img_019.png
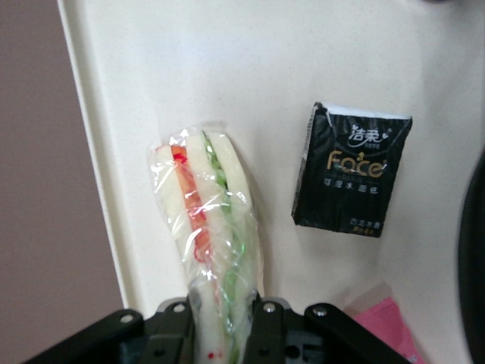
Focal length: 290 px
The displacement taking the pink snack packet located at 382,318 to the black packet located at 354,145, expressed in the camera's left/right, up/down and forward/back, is 3 cm to the left, 11 cm up and 4 cm back.
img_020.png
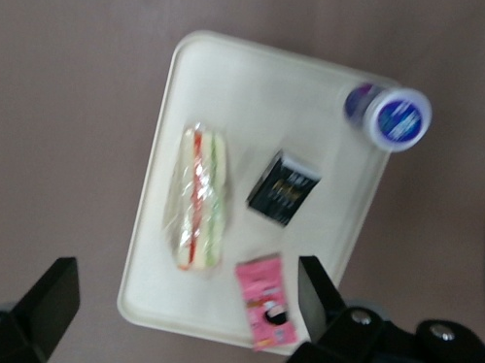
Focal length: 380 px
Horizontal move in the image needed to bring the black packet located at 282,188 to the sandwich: left.
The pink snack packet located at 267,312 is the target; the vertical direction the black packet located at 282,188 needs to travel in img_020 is down.
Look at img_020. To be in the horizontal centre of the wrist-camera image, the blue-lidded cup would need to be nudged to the left.
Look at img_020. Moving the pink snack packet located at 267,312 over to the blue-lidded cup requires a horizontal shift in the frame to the right.
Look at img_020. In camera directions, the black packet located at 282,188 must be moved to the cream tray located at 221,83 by 7 cm to the left, 12 cm up and 0 cm back.
